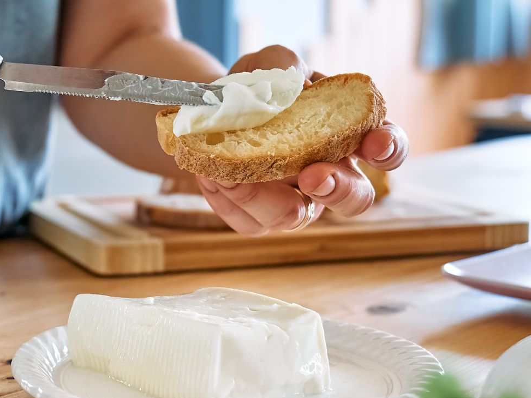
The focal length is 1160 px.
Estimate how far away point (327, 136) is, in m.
0.598
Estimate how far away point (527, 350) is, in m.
0.450
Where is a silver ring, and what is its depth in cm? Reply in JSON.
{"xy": [308, 213], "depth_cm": 68.1}
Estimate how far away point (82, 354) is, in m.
0.543
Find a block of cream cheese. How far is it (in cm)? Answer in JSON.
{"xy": [203, 347], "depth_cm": 50.3}
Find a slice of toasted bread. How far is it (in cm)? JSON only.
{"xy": [283, 134], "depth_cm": 60.5}
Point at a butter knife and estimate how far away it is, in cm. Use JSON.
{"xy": [59, 79], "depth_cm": 57.5}
